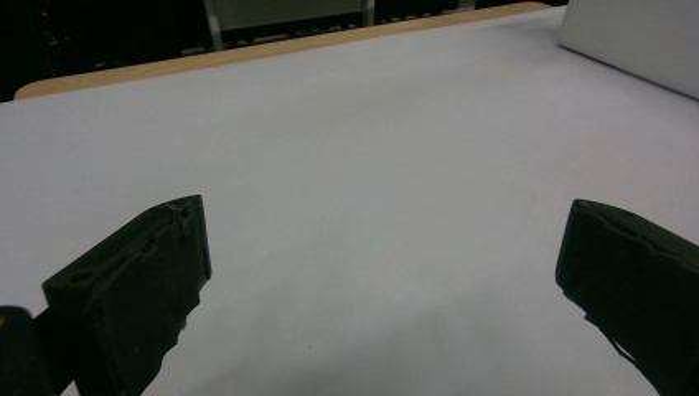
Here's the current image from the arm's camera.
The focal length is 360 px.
Question: please estimate depth for the surface at [51, 127]
Answer in a sentence.
Answer: Judging by eye, the surface at [51, 127] is 28.9 cm from the camera.

Question: does the surface at [432, 18] sit further than 90 cm away from the lens
Answer: nope

Question: In this image, is the surface at [195, 58] over 110 cm away from the camera?
Answer: nope

Question: In the actual world, the surface at [195, 58] is how far from the surface at [432, 18]? Answer in a sentence.
Answer: A straight line from the surface at [195, 58] to the surface at [432, 18] would be 36.7 cm long.

